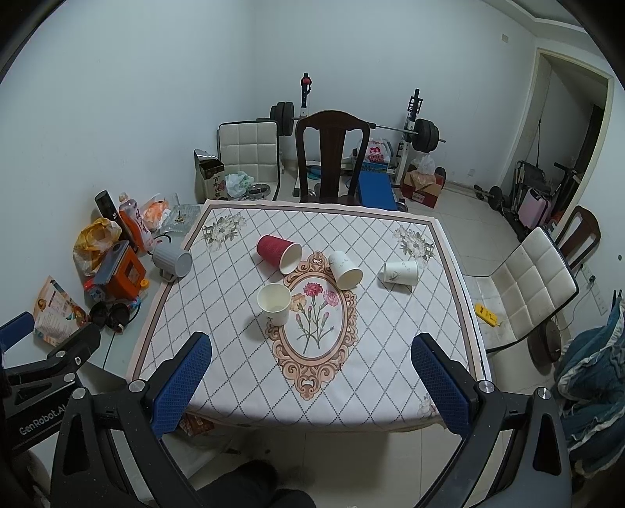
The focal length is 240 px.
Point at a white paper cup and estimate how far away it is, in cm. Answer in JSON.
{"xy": [348, 276], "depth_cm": 60.4}
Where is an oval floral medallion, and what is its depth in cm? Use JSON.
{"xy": [311, 346], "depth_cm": 53.3}
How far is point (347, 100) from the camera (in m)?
1.93
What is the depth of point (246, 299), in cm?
60.7
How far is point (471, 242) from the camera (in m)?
1.92
